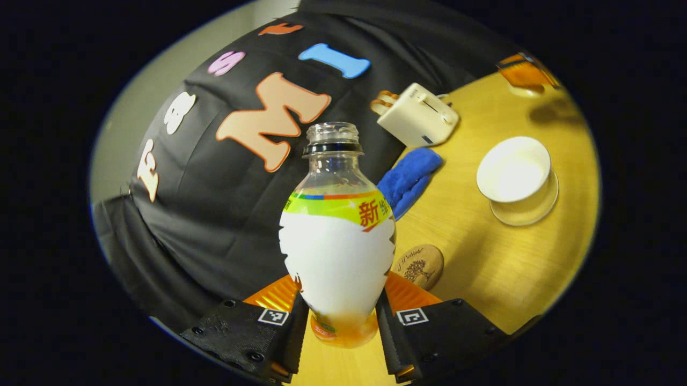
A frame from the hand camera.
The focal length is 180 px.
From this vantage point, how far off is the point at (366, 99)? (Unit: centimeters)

Maybe 59.6 centimeters.

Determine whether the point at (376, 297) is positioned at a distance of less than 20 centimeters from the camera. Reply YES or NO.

YES.

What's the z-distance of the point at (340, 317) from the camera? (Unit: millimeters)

Roughly 85 millimeters from the viewpoint.

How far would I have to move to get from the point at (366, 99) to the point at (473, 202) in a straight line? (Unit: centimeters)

60.9 centimeters or so.

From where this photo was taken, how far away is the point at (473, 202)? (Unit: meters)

0.209 meters, roughly.

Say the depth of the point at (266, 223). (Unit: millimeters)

Roughly 635 millimeters from the viewpoint.

